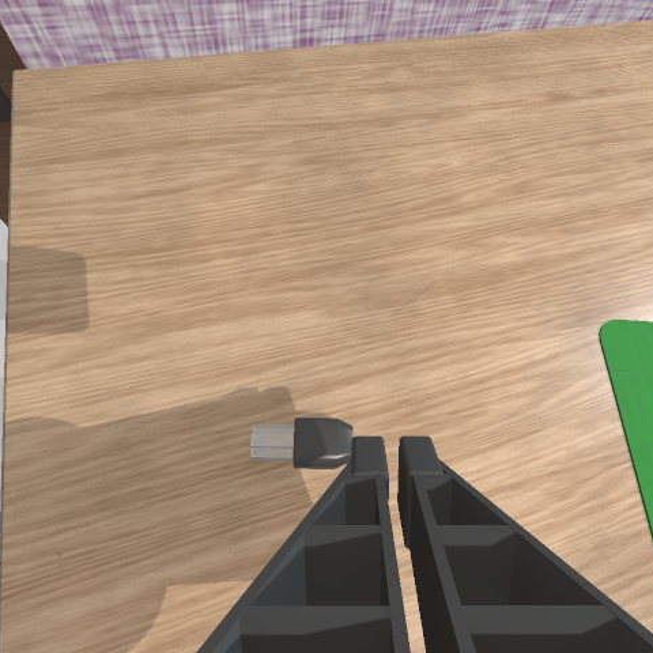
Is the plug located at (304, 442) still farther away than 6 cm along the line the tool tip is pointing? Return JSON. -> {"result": false}
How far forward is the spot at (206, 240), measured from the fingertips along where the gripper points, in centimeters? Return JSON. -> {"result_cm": 11.1}
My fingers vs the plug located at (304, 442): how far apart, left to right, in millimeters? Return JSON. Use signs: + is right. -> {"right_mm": -26}
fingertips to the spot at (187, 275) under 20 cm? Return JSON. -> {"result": true}
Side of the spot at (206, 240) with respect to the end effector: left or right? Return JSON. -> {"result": "left"}
